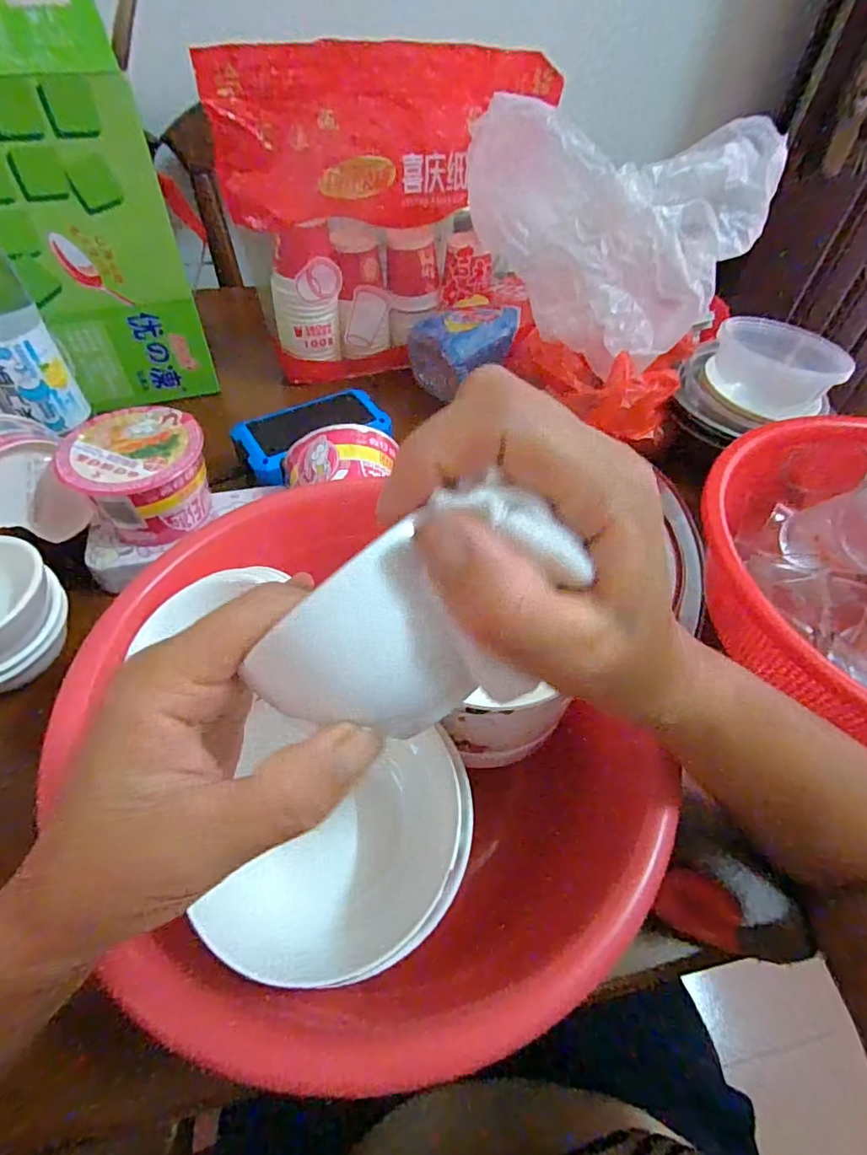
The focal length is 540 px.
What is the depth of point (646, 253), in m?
0.428
